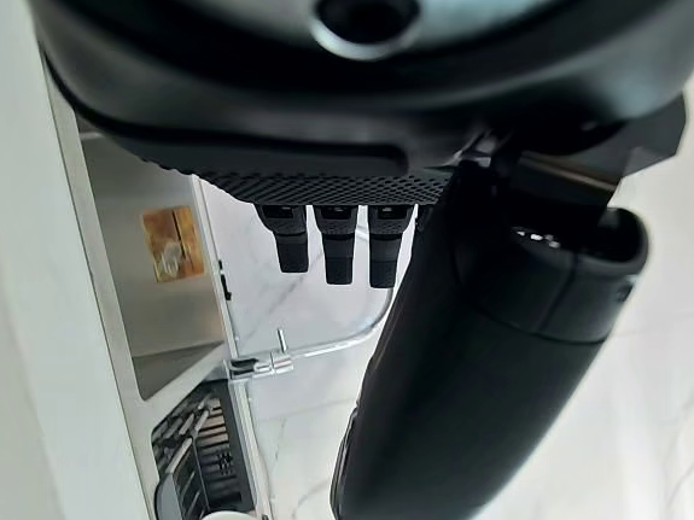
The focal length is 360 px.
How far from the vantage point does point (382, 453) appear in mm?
84

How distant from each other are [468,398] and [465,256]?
30 mm

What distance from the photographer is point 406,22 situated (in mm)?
45

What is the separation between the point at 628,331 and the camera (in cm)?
76.9

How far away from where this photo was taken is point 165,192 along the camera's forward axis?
23.70 inches

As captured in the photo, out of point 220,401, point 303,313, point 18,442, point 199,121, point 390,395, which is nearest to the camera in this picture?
point 199,121

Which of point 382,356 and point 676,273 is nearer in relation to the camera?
point 382,356

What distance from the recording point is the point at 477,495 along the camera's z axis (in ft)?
0.267

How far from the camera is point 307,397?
28.59 inches

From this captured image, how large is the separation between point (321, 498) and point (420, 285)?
809 millimetres

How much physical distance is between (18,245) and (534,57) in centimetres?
22.6

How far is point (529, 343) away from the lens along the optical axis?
0.063 metres

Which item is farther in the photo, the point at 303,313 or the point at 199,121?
the point at 303,313

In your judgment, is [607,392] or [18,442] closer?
[18,442]

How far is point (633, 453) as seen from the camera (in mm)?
762

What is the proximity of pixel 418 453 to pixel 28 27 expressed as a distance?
271mm

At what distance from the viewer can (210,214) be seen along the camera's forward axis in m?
0.671

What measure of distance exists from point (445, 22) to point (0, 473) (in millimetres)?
251

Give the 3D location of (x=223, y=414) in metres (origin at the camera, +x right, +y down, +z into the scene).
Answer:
(-0.183, 0.230, 0.540)

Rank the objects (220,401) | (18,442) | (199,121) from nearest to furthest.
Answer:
1. (199,121)
2. (18,442)
3. (220,401)

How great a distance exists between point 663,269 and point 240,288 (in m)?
0.917

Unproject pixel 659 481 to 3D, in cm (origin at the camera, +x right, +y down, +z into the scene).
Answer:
(71.1, 50.5, 76.7)

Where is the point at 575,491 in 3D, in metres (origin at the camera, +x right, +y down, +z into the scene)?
(0.495, 0.503, 0.745)
